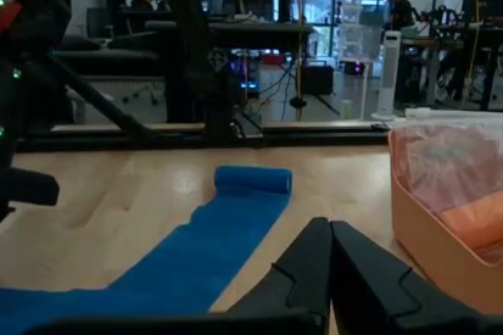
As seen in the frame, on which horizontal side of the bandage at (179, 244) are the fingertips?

right

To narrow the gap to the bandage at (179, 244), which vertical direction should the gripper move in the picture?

down

